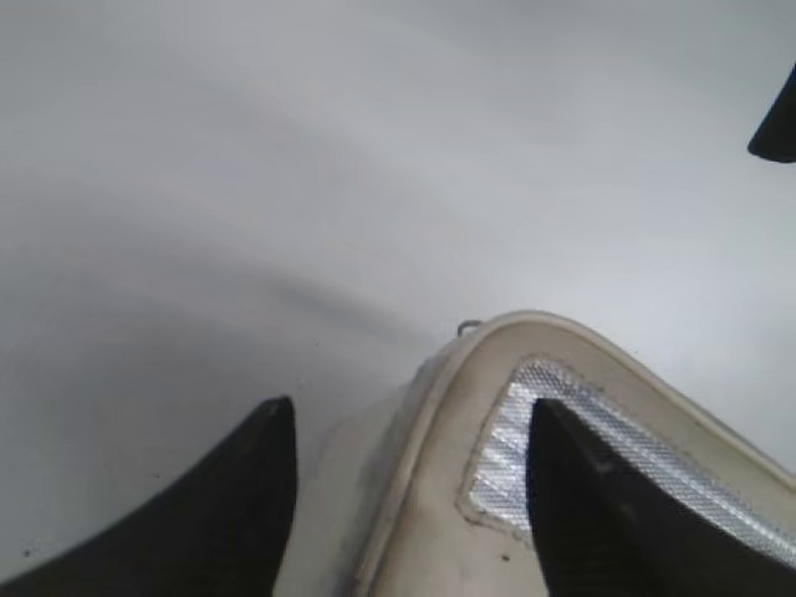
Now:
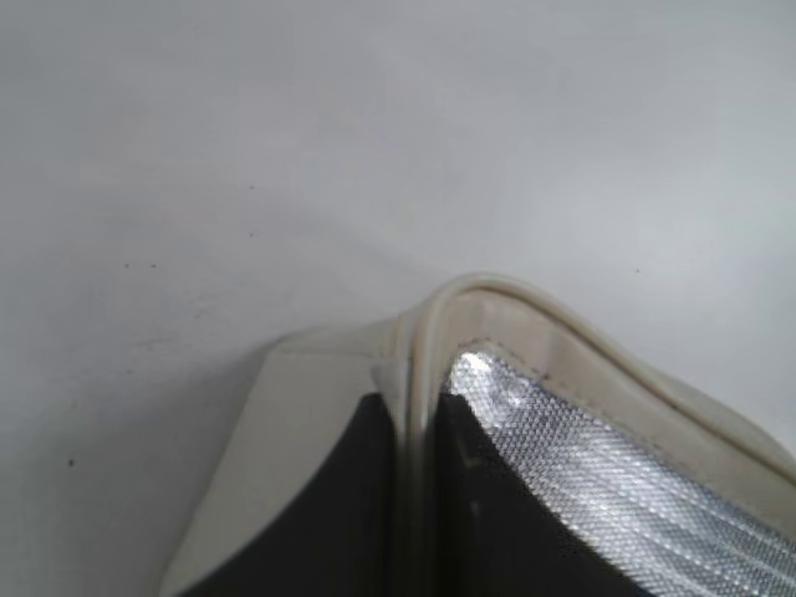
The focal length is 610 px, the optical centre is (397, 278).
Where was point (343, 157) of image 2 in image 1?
[370, 262]
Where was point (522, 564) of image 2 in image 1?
on the gripper
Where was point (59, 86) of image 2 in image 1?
[143, 222]
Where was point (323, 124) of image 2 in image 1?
[352, 237]
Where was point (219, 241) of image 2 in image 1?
[272, 337]
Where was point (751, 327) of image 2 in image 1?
[737, 387]
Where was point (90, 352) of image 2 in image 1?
[169, 436]
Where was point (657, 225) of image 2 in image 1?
[639, 303]
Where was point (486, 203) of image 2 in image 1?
[491, 292]
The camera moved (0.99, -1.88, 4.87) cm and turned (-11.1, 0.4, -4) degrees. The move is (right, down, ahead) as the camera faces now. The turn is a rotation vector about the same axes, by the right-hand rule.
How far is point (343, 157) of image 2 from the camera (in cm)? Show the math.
In image 1: (370, 262)
Lens distortion: small
Without the rotation = (370, 262) rotated by (11.1, -0.4, 4) degrees = (370, 140)
Shift in x = 370 - 343 = 27 px
Pixels from centre = 370 - 397 = -27 px
Depth = (focal length * move right - pixels from centre * move ahead) / shift = (610 * 0.99 - (-27) * 4.87) / 27 = (603.9 - (-131.49)) / 27 = 735.39 / 27 = 27.2 cm
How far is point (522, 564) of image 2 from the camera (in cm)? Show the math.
In image 1: it moves with the camera, so can't triangulate
Depth: about 6.7 cm
